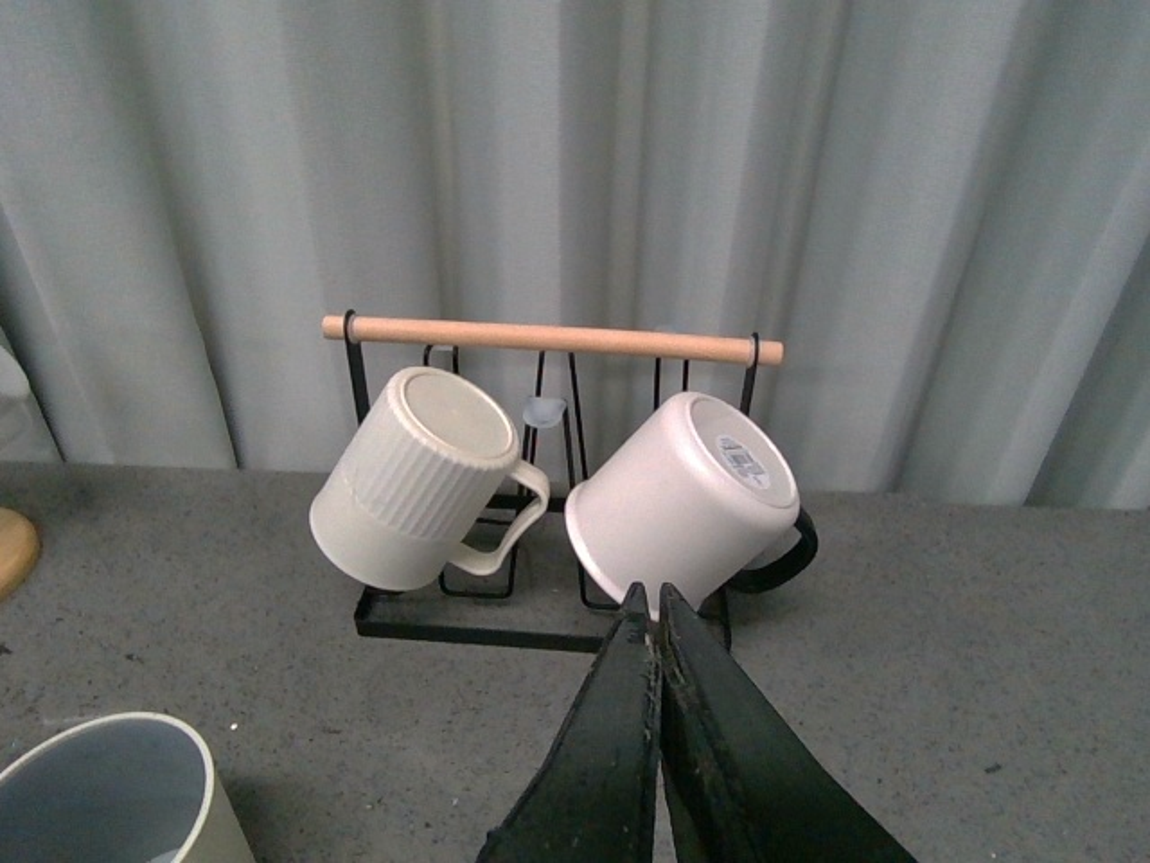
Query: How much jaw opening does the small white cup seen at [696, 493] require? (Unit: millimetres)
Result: 84 millimetres.
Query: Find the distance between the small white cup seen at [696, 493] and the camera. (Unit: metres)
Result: 0.329 metres.
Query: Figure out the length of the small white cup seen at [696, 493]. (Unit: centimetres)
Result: 11.7 centimetres.
